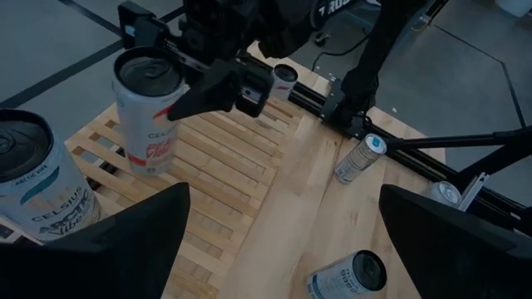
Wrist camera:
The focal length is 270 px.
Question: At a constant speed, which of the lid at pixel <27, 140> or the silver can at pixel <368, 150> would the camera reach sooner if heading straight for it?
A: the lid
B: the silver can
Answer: A

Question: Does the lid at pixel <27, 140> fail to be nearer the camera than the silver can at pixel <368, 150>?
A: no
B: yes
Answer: A

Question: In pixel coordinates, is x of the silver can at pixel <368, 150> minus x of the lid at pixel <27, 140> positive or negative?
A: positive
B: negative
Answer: A

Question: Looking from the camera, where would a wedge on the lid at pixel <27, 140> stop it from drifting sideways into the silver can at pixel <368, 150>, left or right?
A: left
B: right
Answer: B

